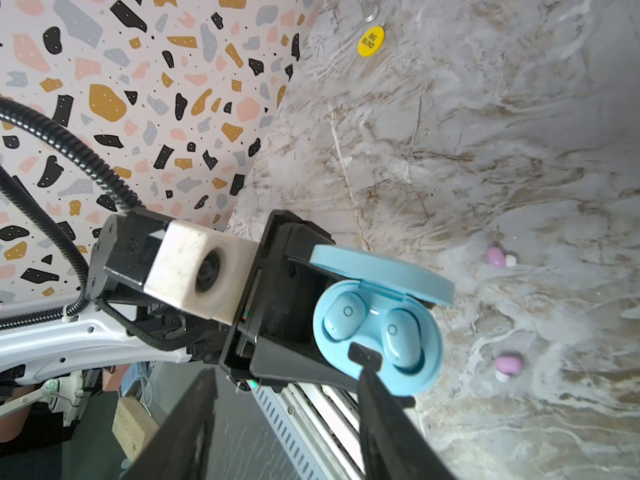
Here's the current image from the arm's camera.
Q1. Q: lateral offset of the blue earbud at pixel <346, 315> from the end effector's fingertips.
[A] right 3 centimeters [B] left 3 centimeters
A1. A

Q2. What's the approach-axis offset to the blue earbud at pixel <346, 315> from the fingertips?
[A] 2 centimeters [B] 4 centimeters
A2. B

